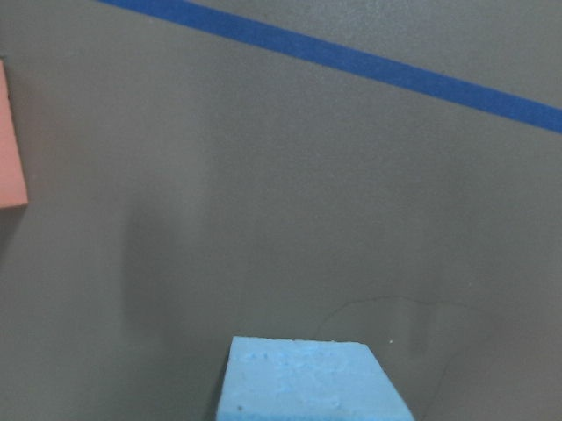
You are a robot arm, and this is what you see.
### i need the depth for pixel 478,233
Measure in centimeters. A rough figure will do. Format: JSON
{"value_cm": 18}

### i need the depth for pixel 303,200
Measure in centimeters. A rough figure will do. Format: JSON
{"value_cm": 18}

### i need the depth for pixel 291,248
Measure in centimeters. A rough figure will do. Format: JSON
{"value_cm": 18}

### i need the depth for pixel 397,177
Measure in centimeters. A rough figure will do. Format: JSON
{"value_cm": 18}

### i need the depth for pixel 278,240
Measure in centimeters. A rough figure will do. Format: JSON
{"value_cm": 18}

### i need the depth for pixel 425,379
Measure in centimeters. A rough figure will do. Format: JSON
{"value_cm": 18}

